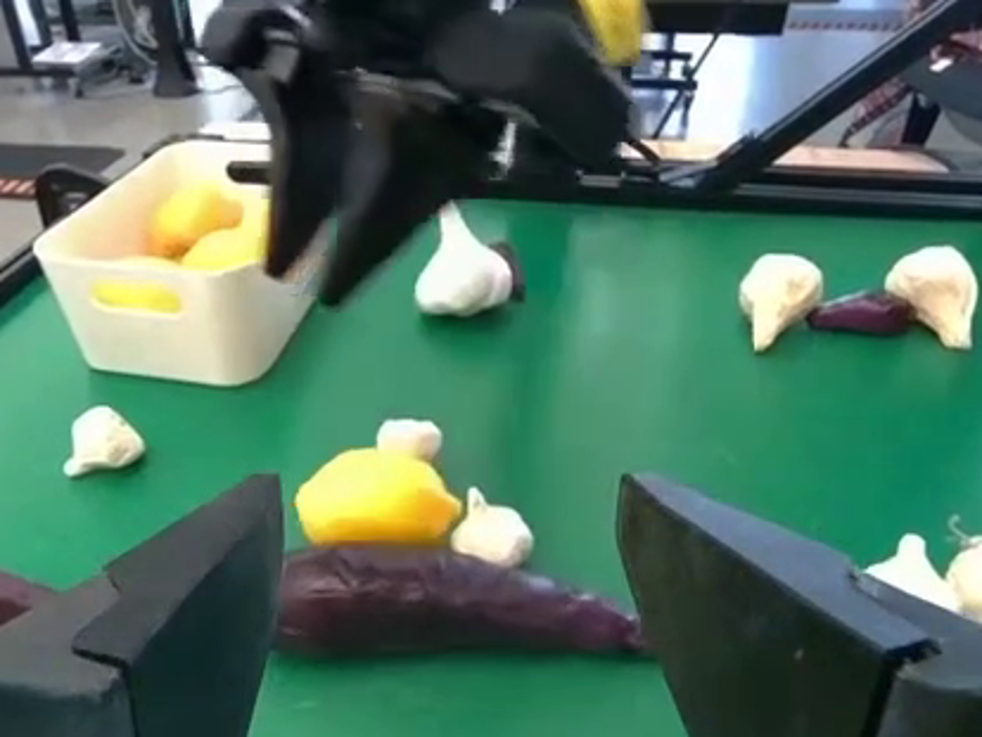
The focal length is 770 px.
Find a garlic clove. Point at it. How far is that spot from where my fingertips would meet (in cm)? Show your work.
Where the fingertips would meet: at (452, 523), depth: about 11.0 cm
Garlic clove: at (494, 529), depth: about 33.5 cm
Forward = object depth - fingertip depth = 33.5 - 11.0 = 22.5 cm
Right of the fingertips: about 3.9 cm
Down from the fingertips: about 4.2 cm
Total distance = sqrt(forward^2 + right^2 + down^2) = sqrt(22.5^2 + 3.9^2 + 4.2^2) = 23.2 cm
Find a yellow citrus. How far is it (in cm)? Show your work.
Location: (375, 496)
Edge pixels: (295, 494), (459, 497)
Size in the image = sqrt((459 - 295)^2 + (497 - 494)^2) = 164 px
Actual size: about 7.3 cm
Depth = focal length * actual size / size in the image = 770 * 7.3 / 164 = 34.3 cm
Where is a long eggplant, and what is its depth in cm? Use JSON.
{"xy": [444, 605], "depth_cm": 30.0}
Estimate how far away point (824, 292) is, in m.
0.546
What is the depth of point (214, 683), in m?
0.078
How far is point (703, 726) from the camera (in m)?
0.085
